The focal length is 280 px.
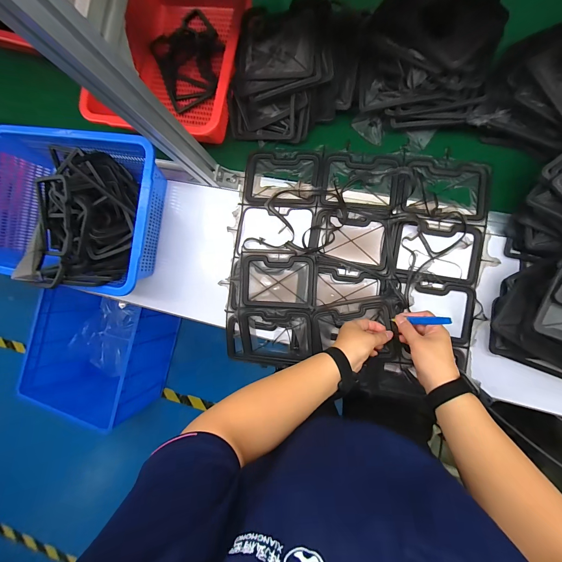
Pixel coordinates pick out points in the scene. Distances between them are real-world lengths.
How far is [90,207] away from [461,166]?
0.702 metres

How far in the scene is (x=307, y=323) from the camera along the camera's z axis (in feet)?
1.846

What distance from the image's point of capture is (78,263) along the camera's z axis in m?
0.556

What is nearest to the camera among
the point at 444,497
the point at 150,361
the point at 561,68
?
the point at 444,497

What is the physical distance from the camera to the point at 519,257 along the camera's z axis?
0.512 m

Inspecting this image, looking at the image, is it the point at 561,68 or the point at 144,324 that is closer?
the point at 561,68

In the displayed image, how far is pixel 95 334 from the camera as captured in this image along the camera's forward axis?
1401 millimetres

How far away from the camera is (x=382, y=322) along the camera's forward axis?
528 mm

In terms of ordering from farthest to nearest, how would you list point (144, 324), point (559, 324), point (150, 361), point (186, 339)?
point (186, 339) → point (150, 361) → point (144, 324) → point (559, 324)

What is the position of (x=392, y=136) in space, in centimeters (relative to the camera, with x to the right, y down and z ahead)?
(22.7, -29.3, 56.3)

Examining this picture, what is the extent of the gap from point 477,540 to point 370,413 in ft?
1.989

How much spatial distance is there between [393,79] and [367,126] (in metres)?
0.084

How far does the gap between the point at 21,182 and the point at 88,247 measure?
11.70 inches

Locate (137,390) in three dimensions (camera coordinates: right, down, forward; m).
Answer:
(-0.610, 0.465, 1.181)

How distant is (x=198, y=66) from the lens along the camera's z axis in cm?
61.8

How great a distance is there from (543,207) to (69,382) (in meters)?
1.793

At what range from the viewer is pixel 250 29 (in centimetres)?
50.1

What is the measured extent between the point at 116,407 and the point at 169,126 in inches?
42.84

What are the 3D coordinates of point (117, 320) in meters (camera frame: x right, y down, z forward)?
(-0.835, 0.204, 1.421)

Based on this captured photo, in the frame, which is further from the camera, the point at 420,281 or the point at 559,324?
the point at 420,281

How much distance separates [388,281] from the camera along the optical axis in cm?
54.3

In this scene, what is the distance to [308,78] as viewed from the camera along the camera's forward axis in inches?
19.34
